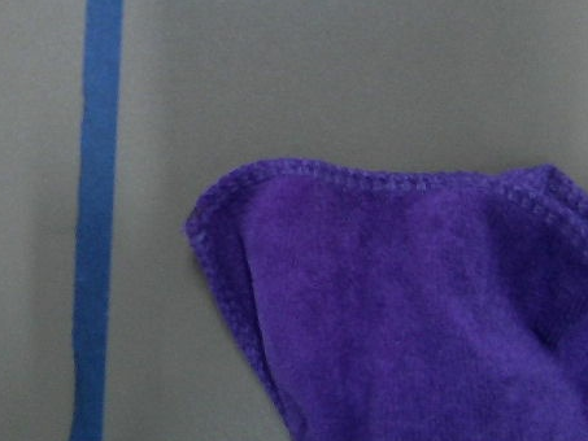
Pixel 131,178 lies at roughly 0.17 meters from the camera.
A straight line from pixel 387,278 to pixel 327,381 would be 0.03 meters long.
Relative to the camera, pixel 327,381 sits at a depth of 0.16 meters.
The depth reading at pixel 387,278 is 0.16 meters.
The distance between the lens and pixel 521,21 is 0.17 meters.
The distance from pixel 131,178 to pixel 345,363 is 0.08 meters.
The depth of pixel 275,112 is 0.17 meters.
